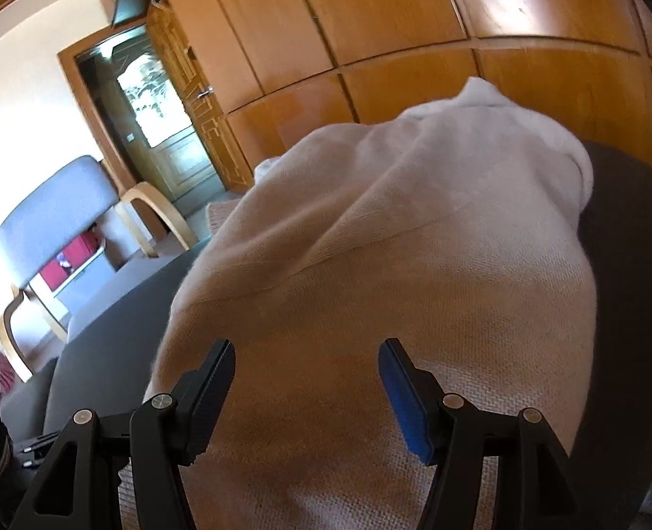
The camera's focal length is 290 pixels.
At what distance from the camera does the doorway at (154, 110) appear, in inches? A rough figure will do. 113 inches.
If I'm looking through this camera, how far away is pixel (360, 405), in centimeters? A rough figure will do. 12 centimeters.
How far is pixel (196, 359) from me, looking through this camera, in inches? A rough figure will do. 5 inches.
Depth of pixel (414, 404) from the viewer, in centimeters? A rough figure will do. 8 centimeters.
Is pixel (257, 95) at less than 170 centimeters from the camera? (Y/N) Y.
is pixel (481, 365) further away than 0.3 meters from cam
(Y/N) N.
